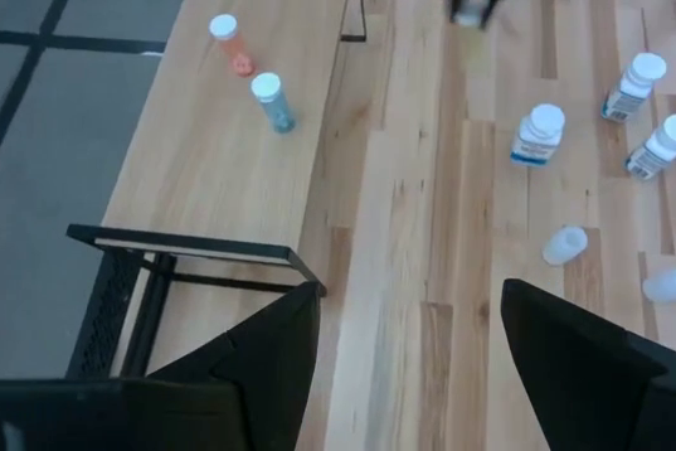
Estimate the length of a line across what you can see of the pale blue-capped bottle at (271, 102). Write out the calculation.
Physical size ≈ 6.1 cm
Opposite edges: (261, 73), (283, 132)
Size in pixels = sqrt((283 - 261)^2 + (132 - 73)^2) = 63 px
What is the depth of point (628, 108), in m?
0.533
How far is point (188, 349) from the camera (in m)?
0.491
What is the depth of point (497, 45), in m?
0.617
